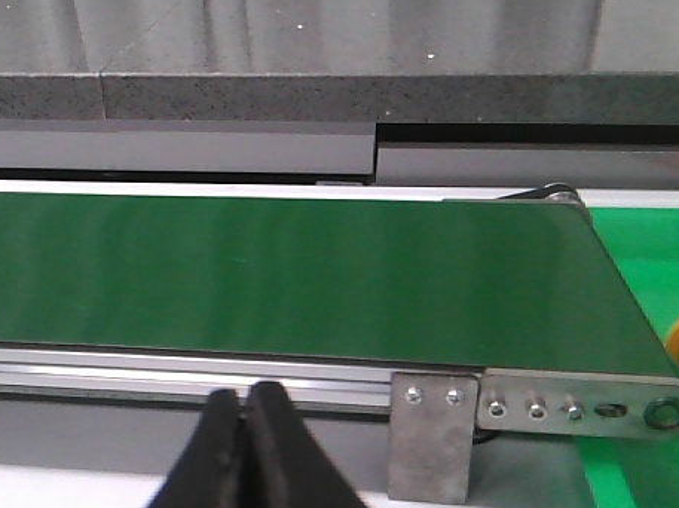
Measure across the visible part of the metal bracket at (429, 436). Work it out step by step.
Actual span ~ 3.2 cm
Edges: (391, 435), (471, 438)
Apparent span = sqrt((471 - 391)**2 + (438 - 435)**2) = 80 px
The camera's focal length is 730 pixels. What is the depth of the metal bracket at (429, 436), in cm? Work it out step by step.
Distance = focal length * actual span / apparent span = 730 * 3.2 / 80 = 29.2 cm
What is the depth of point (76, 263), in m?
0.378
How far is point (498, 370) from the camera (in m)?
0.290
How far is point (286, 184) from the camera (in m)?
0.637
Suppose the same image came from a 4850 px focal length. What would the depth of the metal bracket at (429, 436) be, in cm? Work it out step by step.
Distance = focal length * actual span / apparent span = 4850 * 3.2 / 80 = 194.0 cm
